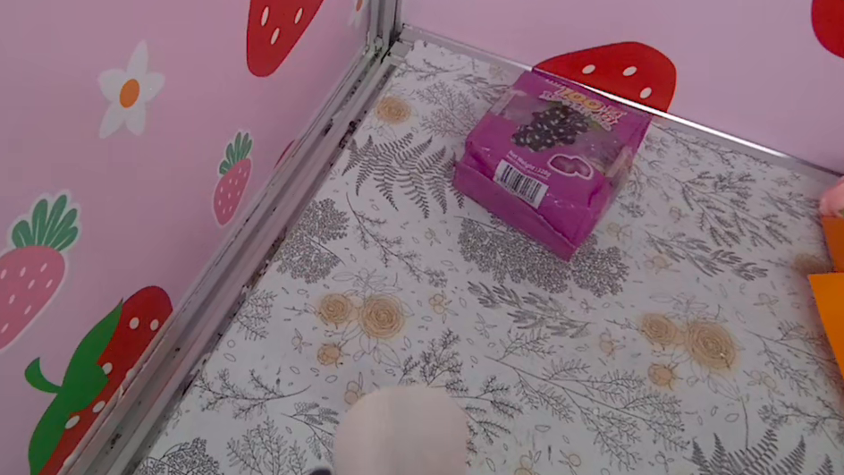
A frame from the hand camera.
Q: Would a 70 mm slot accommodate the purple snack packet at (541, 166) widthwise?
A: no
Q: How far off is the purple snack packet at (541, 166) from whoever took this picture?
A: 0.540 m
